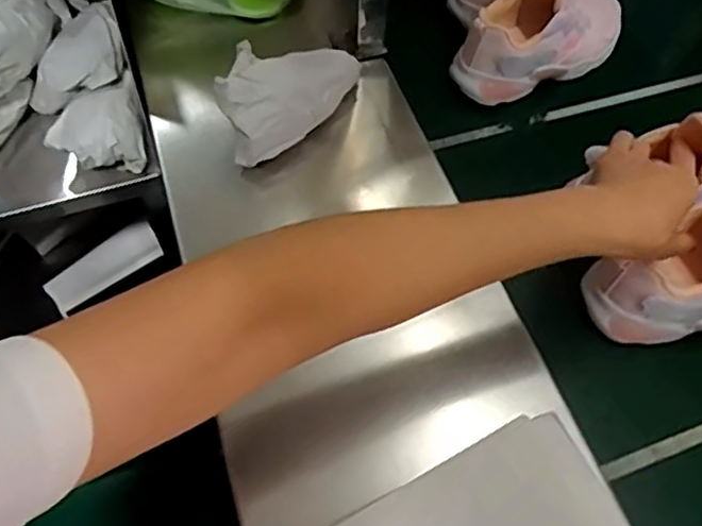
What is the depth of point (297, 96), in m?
0.568
